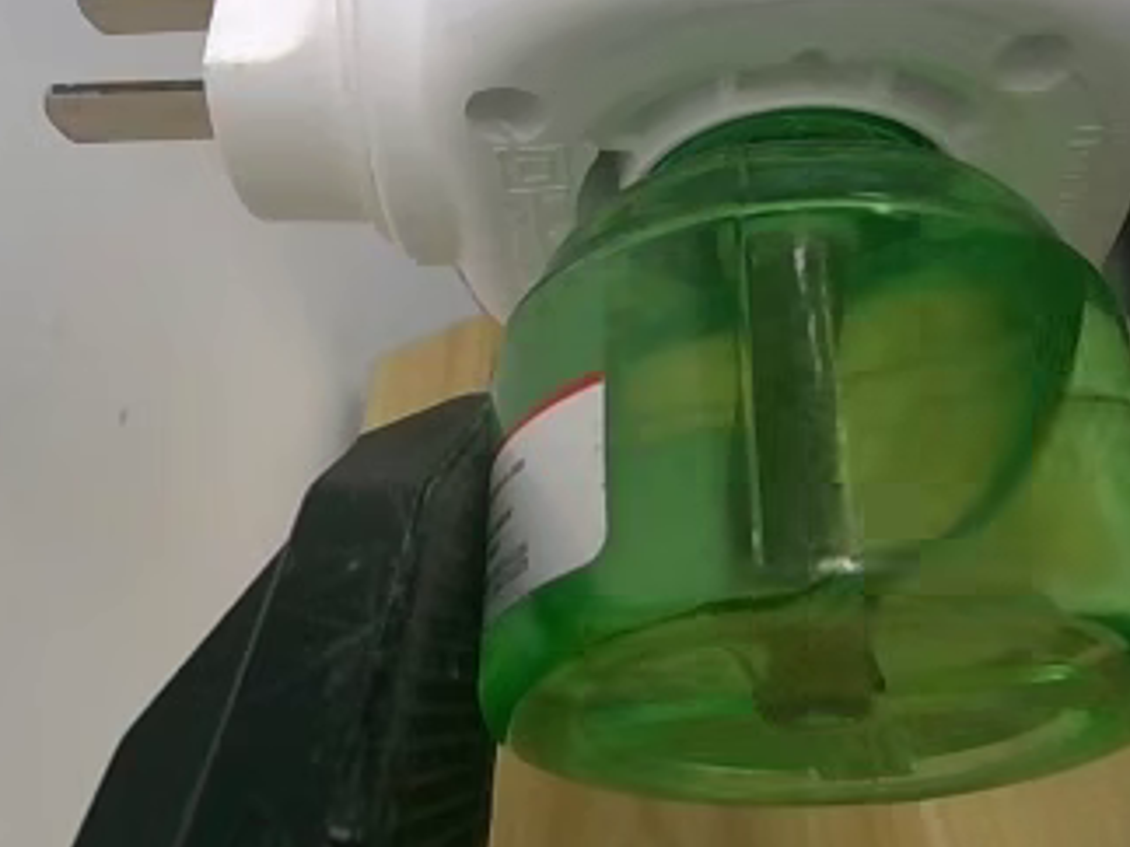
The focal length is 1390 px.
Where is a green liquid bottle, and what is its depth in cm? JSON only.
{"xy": [830, 526], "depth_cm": 6.5}
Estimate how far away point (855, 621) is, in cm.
6.7
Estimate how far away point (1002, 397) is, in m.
0.071
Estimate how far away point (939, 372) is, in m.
0.071
